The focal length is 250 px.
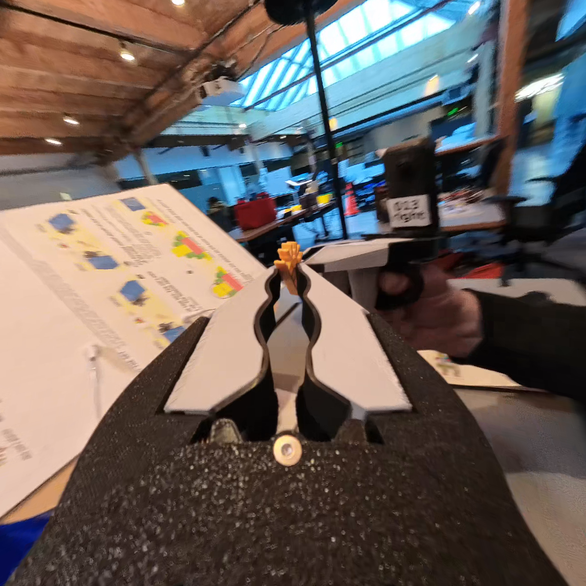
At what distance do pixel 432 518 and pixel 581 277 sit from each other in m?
2.480

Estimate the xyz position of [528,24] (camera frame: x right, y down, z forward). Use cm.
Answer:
(446.4, -510.1, 466.7)

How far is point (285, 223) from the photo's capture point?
2.921m

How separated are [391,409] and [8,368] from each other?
0.999 feet

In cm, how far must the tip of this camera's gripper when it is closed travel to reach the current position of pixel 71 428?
22.7

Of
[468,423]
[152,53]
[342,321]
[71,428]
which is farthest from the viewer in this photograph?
[152,53]

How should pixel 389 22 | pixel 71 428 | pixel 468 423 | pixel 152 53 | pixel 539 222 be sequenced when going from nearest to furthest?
pixel 468 423 < pixel 71 428 < pixel 539 222 < pixel 152 53 < pixel 389 22

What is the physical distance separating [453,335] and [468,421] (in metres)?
0.209

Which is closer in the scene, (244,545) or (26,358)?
(244,545)

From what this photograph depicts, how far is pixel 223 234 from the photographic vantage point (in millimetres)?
415

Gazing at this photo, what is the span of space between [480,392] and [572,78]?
7.130m

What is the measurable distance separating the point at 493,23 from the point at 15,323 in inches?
295.47

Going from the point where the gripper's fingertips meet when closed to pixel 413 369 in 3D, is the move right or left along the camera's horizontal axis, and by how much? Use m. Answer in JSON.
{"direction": "right", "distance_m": 0.036}

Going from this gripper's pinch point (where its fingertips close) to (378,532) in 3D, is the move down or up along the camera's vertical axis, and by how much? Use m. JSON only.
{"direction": "down", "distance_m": 0.055}

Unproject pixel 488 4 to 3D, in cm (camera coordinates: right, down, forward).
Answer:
(333.9, -494.3, 420.7)

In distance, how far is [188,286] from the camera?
330 mm

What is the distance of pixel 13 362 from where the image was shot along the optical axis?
21.1 centimetres

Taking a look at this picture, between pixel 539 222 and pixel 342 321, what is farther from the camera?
pixel 539 222

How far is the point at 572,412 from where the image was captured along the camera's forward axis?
287 mm

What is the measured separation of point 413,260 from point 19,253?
39.5cm

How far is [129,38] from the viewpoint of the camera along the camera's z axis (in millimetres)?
3383

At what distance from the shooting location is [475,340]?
237mm

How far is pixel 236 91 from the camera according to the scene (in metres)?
3.964

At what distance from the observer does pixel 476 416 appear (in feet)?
1.015

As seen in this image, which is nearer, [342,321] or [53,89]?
[342,321]

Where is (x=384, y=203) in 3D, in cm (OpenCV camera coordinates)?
(69.0, -67.4, 184.9)

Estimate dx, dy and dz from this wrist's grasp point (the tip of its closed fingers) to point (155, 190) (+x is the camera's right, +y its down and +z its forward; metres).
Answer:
(-0.233, -0.158, 0.263)
